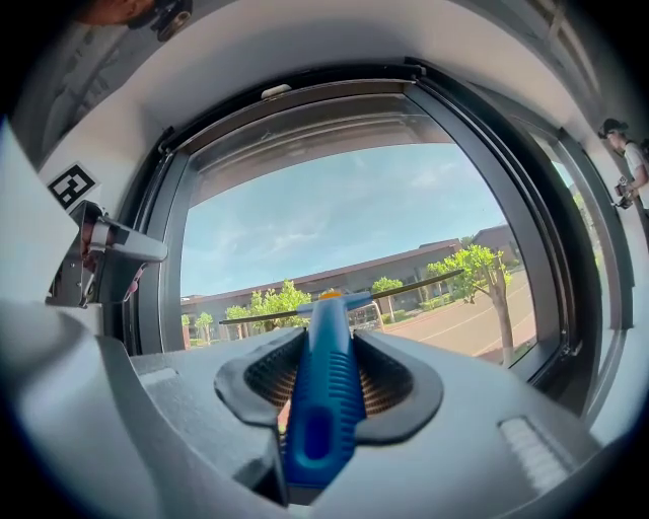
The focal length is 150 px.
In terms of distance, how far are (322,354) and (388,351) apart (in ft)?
0.125

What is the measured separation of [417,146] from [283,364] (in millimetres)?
488

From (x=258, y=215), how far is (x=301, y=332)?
13.62 inches

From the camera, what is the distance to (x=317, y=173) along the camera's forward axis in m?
0.341

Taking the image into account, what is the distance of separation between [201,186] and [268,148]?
0.248 m

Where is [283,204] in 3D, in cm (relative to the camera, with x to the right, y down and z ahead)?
(-11.1, -13.2, 35.3)

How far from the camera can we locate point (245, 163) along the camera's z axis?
1.247ft

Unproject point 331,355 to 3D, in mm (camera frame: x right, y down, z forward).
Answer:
(1, 57, 81)

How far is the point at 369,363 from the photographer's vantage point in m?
0.075

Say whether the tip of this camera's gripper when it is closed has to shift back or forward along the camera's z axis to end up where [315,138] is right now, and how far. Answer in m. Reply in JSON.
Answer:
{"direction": "forward", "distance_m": 0.253}

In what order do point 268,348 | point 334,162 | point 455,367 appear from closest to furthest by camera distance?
point 455,367 < point 268,348 < point 334,162

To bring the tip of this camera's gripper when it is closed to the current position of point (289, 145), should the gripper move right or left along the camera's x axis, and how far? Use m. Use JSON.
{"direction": "left", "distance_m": 0.105}

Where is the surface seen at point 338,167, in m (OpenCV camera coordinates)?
(0.022, -0.218, 0.336)

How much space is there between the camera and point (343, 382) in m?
0.065

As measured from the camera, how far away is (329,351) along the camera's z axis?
0.083 metres

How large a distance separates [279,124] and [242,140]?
12.5cm

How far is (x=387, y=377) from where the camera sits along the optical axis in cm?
5.9

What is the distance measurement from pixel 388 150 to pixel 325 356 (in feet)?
1.416

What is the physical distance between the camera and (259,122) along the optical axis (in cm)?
35.2

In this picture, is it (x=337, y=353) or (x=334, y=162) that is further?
(x=334, y=162)

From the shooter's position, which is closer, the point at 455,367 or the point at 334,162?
the point at 455,367

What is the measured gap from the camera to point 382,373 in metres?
0.063

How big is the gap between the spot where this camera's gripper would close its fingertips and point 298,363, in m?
0.028

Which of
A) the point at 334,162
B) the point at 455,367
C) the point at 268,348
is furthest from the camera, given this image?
the point at 334,162

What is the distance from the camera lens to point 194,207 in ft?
1.210

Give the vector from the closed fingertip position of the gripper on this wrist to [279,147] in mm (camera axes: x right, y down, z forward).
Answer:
(-136, -373, 267)

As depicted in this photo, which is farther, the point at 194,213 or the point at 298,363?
the point at 194,213
